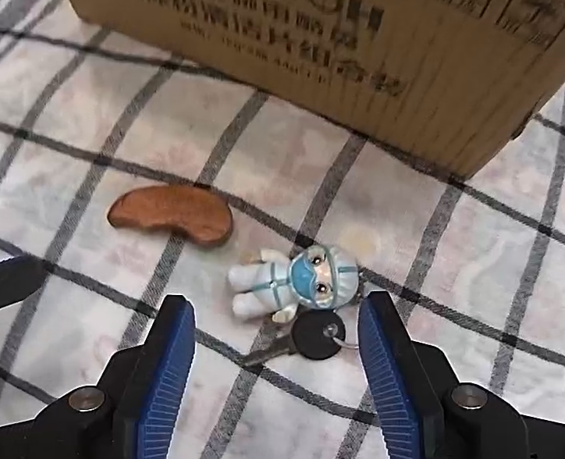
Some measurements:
Input: Say the depth of point (72, 175).
A. 85 mm B. 136 mm C. 352 mm D. 219 mm
Output: D.
Input: Range to point (545, 267)?
A. 207 mm B. 72 mm C. 122 mm D. 42 mm
Output: A.
Input: Of point (374, 369) and point (353, 403), which lies nearer to the camera?
A. point (353, 403) B. point (374, 369)
Output: B.
Input: Camera-to-point (320, 93) range?
A. 203 mm B. 1785 mm C. 419 mm D. 865 mm
Output: A.
